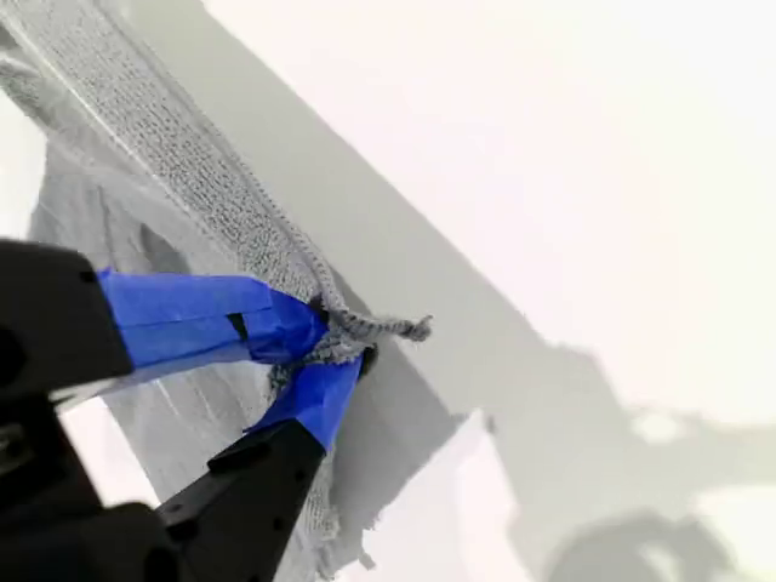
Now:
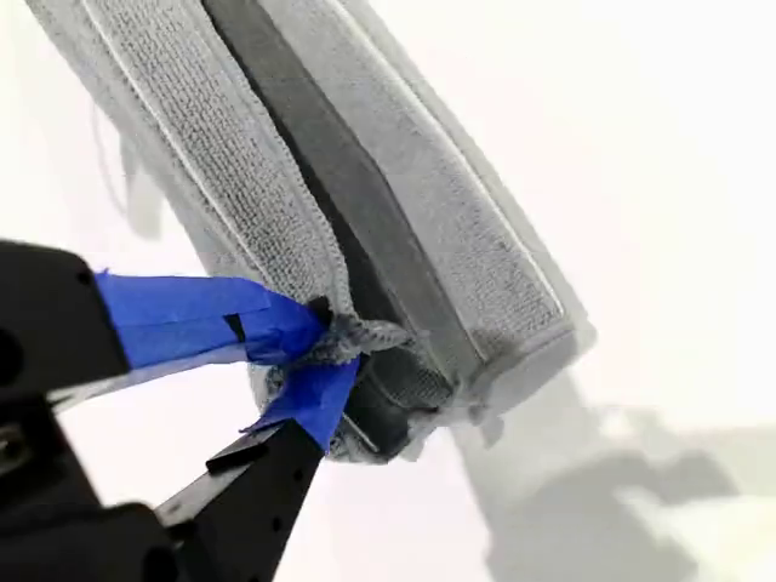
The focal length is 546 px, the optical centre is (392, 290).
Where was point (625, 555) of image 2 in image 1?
out of view
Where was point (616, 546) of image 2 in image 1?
out of view
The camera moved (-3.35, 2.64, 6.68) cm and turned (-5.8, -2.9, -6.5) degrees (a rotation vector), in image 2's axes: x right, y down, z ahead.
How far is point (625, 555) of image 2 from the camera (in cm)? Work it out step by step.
Same point in image 1: out of view, so can't triangulate
Estimated depth ≈ 15.3 cm
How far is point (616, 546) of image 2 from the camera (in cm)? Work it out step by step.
Same point in image 1: out of view, so can't triangulate
Estimated depth ≈ 15.4 cm
